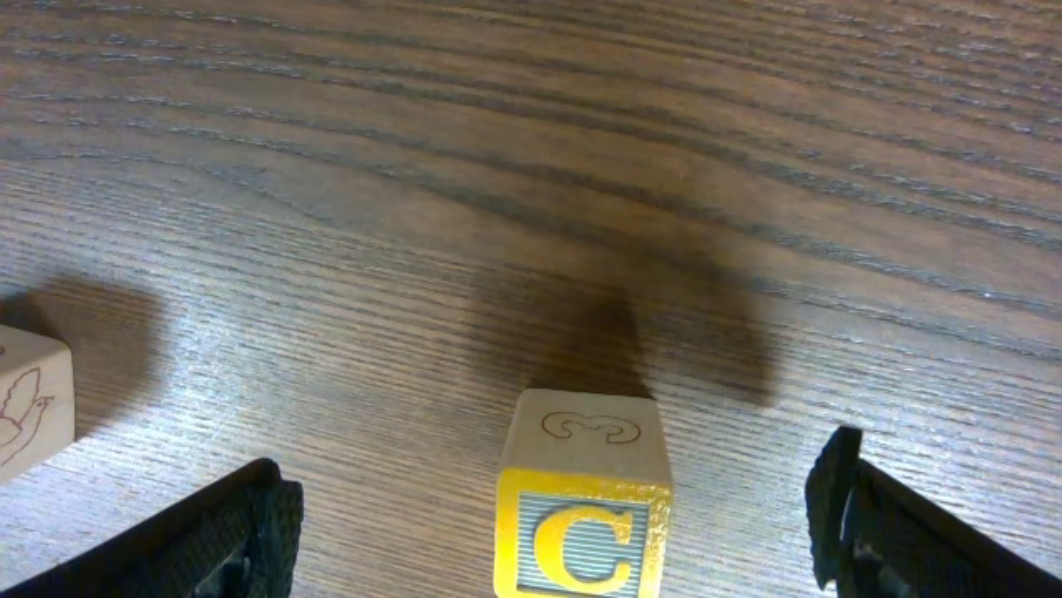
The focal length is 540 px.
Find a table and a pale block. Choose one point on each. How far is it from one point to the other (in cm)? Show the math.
Table: at (496, 150), depth: about 10.4 cm
Pale block: at (25, 407), depth: about 12.4 cm
Gap across the image: about 12.3 cm
Depth gap = 12.4 - 10.4 = 2.0 cm
Distance = sqrt(gap across the image^2 + depth gap^2) = sqrt(12.3^2 + 2.0^2) = 12.5 cm
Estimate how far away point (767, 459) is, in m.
0.12
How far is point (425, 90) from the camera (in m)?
0.10
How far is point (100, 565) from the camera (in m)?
0.06
